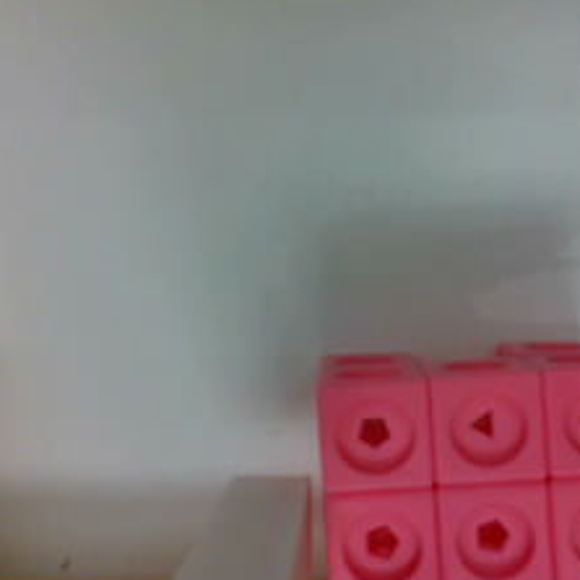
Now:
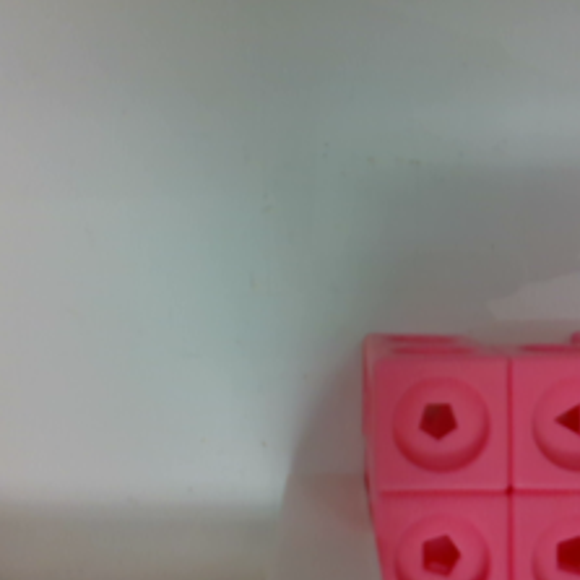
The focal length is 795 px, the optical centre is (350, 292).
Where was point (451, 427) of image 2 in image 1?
[385, 437]
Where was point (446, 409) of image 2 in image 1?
[380, 422]
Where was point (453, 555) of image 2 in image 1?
[393, 541]
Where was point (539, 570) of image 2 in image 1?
[463, 549]
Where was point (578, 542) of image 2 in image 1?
[495, 524]
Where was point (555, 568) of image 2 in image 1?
[477, 547]
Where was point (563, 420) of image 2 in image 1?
[476, 425]
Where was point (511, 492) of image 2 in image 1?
[435, 487]
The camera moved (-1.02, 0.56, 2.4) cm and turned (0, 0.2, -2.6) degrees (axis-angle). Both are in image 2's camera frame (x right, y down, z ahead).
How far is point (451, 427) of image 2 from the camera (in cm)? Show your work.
Match in image 1: (385, 437)
Lens distortion: small
Without the rotation = (385, 437) rotated by (0, -0.2, 2.6) degrees = (376, 438)
Disparity in x = 376 - 451 = -75 px
Pixels from centre = 376 - 350 = 26 px
Depth = (focal length × move right - pixels from centre × move ahead) / disparity = (795 × (-1.02) - 26 × 2.4) / (-75) = (-810.9 - 62.4) / (-75) = -873.3 / (-75) = 11.6 cm
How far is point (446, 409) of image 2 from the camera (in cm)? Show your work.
Match in image 1: (380, 422)
Lens distortion: small
Without the rotation = (380, 422) rotated by (0, -0.2, 2.6) degrees = (371, 423)
Disparity in x = 371 - 446 = -75 px
Pixels from centre = 371 - 350 = 21 px
Depth = (focal length × move right - pixels from centre × move ahead) / disparity = (795 × (-1.02) - 21 × 2.4) / (-75) = (-810.9 - 50.4) / (-75) = -861.3 / (-75) = 11.5 cm
